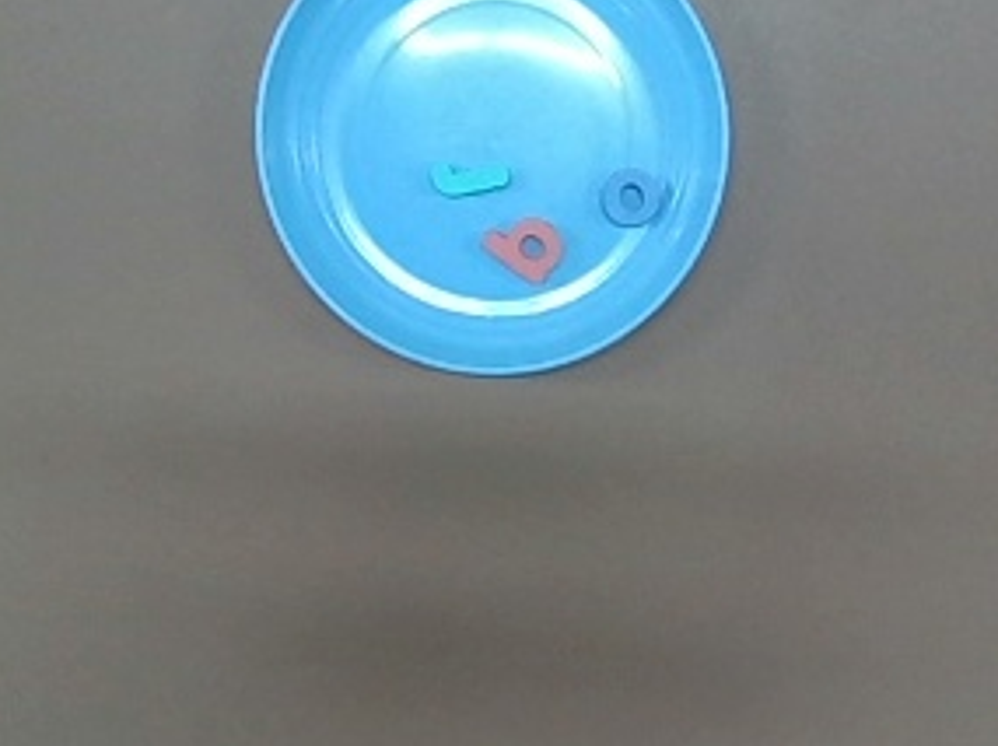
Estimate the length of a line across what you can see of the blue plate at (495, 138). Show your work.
Real size ≈ 19.5 cm
Edges: (260, 134), (726, 134)
Size in pixels = 726 − 260 = 466 px
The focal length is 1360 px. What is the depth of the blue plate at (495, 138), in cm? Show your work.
Depth = focal length × real size ÷ size in pixels = 1360 × 19.5 ÷ 466 = 56.9 cm
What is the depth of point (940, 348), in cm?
60.9
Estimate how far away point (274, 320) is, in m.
0.604
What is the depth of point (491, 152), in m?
0.584
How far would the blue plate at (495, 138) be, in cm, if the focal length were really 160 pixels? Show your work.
Depth = focal length × real size ÷ size in pixels = 160 × 19.5 ÷ 466 = 6.7 cm
